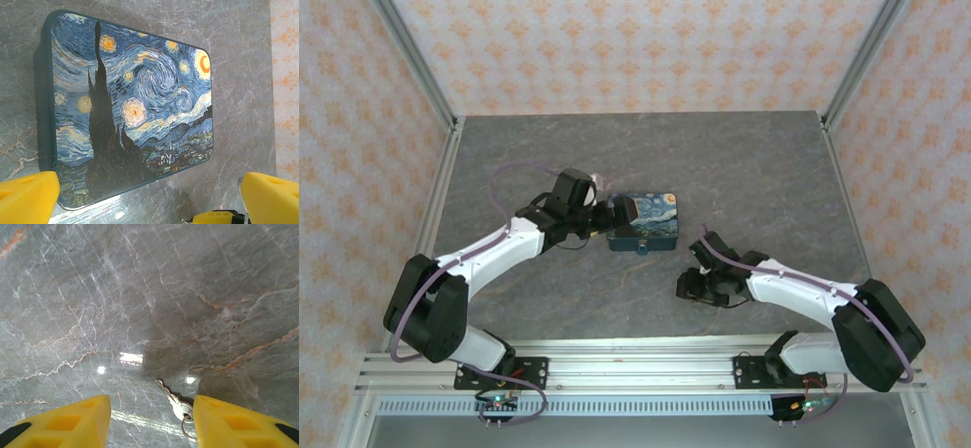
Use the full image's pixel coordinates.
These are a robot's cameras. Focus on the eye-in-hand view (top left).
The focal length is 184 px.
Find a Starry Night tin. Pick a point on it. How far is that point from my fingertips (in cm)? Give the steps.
Where the fingertips would meet: pixel (149, 180), depth ≈ 9.4 cm
Starry Night tin: pixel (135, 107), depth ≈ 14.8 cm
Ahead = object depth - fingertip depth = 14.8 - 9.4 = 5.4 cm
Right of the fingertips ≈ -1.1 cm
Down from the fingertips ≈ -3.9 cm
Total distance = √(ahead² + right² + down²) = √(5.4² + (-1.1)² + (-3.9)²) = 6.8 cm
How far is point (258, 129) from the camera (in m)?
0.493
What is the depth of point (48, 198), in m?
0.086
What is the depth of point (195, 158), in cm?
19.7
